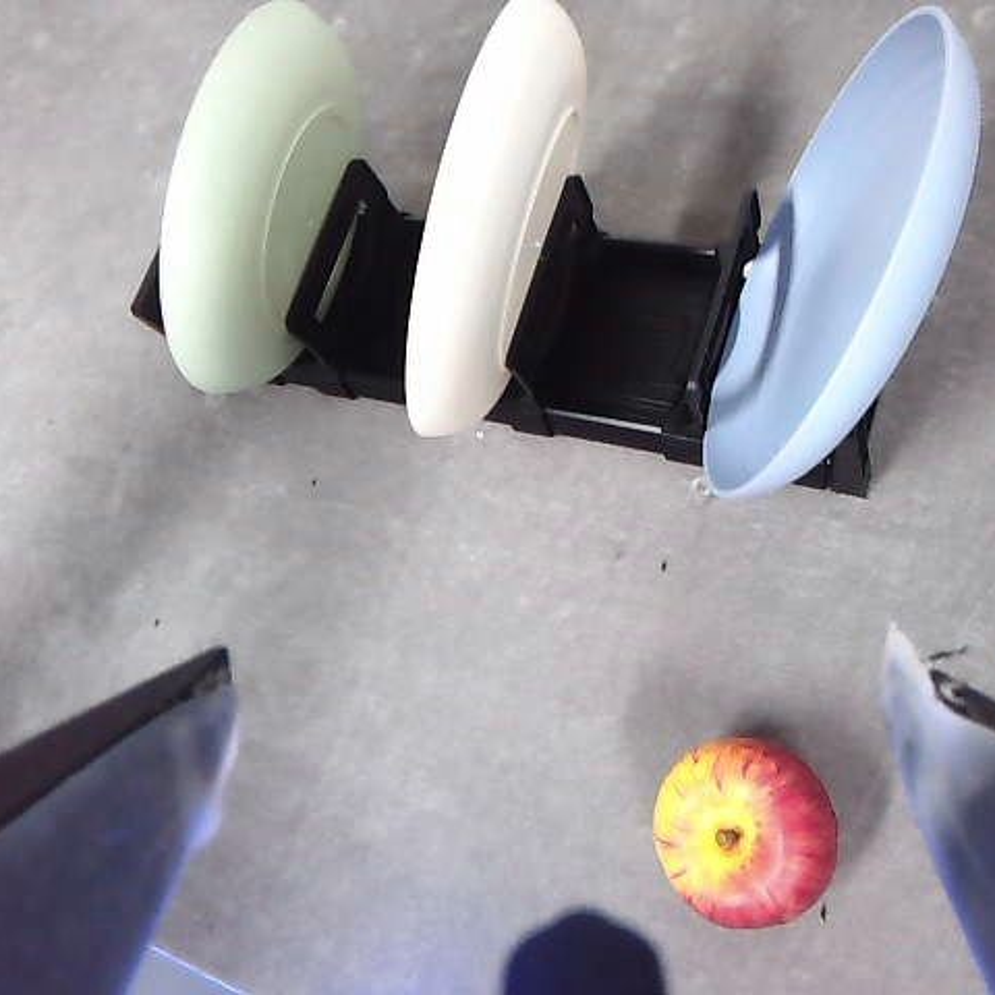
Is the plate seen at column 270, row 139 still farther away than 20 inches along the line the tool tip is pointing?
No

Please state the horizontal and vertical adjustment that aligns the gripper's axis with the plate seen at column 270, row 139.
Left by 13 centimetres, then up by 7 centimetres

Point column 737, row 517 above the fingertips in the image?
Yes

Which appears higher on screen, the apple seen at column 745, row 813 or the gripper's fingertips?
The gripper's fingertips

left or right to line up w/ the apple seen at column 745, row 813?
Right

